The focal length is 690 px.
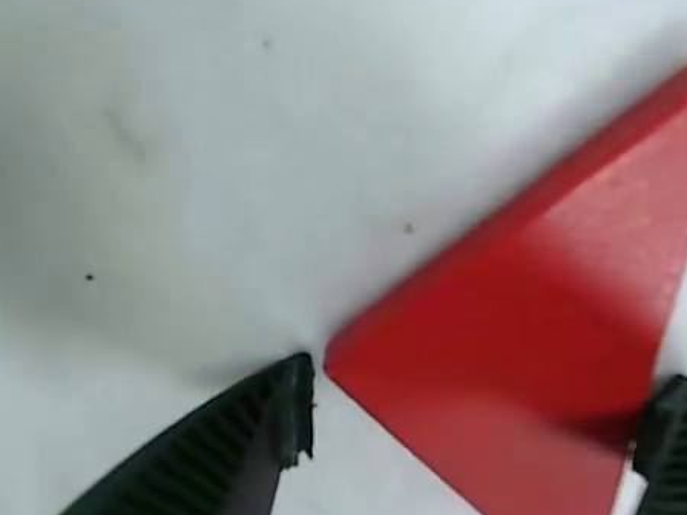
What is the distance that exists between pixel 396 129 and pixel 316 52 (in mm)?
16

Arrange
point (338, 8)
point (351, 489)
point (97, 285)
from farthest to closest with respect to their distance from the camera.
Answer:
point (351, 489), point (97, 285), point (338, 8)

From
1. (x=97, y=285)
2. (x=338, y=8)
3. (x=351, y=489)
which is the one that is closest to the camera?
(x=338, y=8)

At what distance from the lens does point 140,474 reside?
0.094 meters

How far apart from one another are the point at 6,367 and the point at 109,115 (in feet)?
0.186

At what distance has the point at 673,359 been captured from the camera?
123 millimetres

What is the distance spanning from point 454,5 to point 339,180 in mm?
30

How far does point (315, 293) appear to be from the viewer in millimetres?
117

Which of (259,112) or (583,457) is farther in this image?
(583,457)

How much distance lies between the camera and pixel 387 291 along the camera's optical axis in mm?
118

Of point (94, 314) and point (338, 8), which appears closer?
point (338, 8)

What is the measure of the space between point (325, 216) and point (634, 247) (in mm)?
49

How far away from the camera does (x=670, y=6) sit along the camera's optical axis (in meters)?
0.094

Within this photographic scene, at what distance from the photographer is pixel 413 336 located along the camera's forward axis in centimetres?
11.9

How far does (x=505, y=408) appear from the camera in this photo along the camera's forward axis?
4.87 inches

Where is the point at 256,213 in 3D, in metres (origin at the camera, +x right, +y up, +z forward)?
(-0.014, 0.007, 0.110)

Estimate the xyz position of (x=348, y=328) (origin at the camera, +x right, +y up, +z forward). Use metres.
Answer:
(0.001, -0.013, 0.124)

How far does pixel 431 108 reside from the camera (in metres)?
0.102

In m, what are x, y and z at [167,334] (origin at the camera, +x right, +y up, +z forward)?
(-0.031, -0.014, 0.122)

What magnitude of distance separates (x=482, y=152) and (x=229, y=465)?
59 mm

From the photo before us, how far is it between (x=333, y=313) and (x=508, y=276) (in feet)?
0.098

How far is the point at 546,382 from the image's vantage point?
0.397ft

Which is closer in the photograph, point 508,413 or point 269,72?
point 269,72
